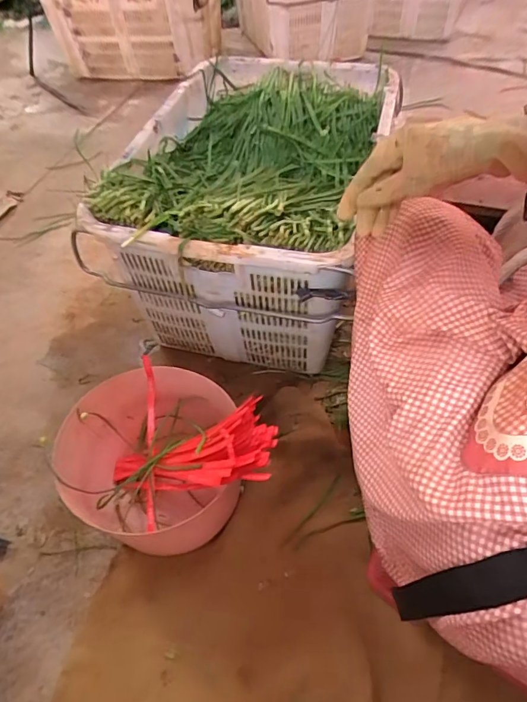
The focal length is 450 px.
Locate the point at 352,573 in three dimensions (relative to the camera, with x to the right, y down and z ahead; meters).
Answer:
(0.144, 0.360, 0.722)

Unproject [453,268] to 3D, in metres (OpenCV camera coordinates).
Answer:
(0.191, -0.083, 0.451)

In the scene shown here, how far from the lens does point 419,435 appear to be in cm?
39.1

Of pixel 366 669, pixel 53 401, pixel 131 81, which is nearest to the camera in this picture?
pixel 366 669

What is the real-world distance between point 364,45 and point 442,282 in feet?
6.081

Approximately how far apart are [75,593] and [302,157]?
3.108 feet

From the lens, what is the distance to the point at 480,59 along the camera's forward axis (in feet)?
6.034

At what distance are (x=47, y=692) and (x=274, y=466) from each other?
1.552 feet

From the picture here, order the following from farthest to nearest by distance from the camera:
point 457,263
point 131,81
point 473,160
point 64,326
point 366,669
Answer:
point 131,81
point 64,326
point 366,669
point 457,263
point 473,160

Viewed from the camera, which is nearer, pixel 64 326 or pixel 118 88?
pixel 64 326

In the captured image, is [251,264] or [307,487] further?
[307,487]

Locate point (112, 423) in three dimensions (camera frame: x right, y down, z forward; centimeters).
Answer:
(-28.0, 13.5, 82.9)

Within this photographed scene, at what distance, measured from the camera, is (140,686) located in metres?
0.646

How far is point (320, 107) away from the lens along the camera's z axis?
41.78 inches

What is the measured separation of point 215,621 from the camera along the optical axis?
686 millimetres

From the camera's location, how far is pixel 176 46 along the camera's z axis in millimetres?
2230

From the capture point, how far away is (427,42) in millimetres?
2067

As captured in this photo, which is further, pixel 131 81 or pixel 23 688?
pixel 131 81

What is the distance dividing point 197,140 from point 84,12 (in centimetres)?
177.1

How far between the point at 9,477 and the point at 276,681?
607 mm

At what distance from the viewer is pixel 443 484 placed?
355mm

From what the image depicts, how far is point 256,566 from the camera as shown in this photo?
72.7 cm

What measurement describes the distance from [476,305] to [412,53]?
2.283m
